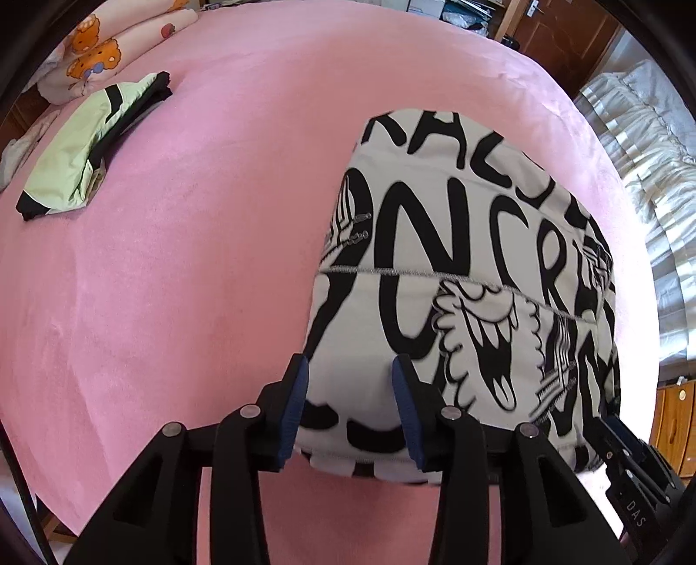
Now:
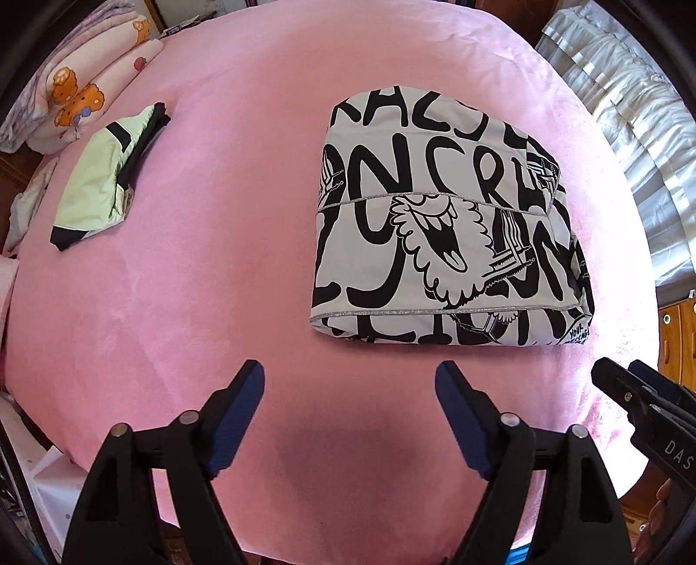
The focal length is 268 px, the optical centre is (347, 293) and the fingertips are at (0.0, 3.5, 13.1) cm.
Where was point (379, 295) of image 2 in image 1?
[393, 437]
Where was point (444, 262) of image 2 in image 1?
[492, 397]
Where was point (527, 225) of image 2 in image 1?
[578, 336]
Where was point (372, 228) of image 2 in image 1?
[404, 330]
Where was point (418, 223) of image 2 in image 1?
[470, 332]
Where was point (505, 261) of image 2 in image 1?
[550, 386]
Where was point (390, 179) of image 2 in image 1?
[440, 250]
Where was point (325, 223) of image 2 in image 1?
[328, 296]
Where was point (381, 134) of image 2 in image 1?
[431, 174]
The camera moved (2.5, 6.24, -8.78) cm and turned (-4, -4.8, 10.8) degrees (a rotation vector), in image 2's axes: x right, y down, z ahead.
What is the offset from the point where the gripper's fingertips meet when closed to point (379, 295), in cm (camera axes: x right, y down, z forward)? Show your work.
In image 1: (393, 437)
Lens distortion: too large to triangulate
Estimated depth ~ 22.5 cm
Right of the camera = (x - centre x) * depth / focal length = (379 - 347) * 22.5 / 268 = 2.7 cm
Down from the camera = (y - centre y) * depth / focal length = (295 - 293) * 22.5 / 268 = 0.2 cm
From the fingertips = (right, down, depth) - fingertips = (2.7, 0.2, 22.5) - (0.0, 3.5, 13.1) = (2.7, -3.3, 9.4) cm
If I closed now, would that point be between the fingertips? no
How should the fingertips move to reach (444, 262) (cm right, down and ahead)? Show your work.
In image 1: (492, 397)
Lens distortion: too large to triangulate
Estimated depth ~ 22.4 cm
Right of the camera ~ 8.5 cm
Down from the camera ~ -2.8 cm
From the fingertips = (right, down, depth) - fingertips = (8.5, -2.8, 22.4) - (0.0, 3.5, 13.1) = (8.5, -6.3, 9.3) cm
If I closed now, would that point be between the fingertips? no
